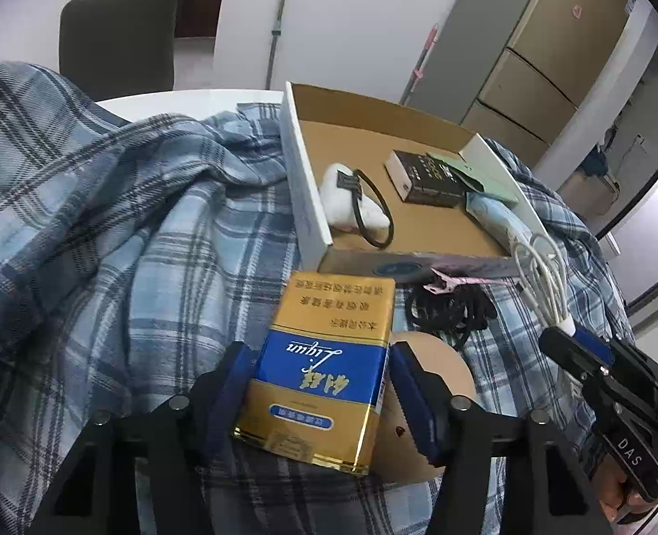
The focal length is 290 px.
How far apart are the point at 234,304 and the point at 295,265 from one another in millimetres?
44

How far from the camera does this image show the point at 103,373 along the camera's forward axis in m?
0.080

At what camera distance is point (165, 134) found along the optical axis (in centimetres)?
13.0

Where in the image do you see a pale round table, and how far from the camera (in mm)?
[181,100], 244 mm

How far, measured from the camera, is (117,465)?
4.5 centimetres

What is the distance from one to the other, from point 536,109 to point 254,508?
1.320 meters

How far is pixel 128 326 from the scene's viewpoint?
0.102 m

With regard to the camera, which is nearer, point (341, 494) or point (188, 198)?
point (341, 494)

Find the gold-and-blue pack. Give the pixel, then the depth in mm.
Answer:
[320,368], 109 mm

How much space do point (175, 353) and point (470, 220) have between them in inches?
10.41

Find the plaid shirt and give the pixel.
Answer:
(125, 256)

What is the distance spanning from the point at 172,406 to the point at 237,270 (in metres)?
0.096

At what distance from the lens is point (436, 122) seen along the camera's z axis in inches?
10.89

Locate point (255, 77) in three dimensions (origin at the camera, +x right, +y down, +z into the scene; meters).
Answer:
(-0.320, -0.852, 1.037)

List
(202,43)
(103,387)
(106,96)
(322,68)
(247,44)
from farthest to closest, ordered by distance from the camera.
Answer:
(202,43) > (322,68) > (247,44) > (106,96) > (103,387)

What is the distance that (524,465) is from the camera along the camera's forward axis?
0.049 m

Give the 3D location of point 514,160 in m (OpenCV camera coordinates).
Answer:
(0.341, -0.196, 0.413)

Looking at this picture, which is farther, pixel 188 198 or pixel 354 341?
pixel 188 198

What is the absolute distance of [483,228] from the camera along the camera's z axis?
251 millimetres

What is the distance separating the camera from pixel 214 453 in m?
0.063
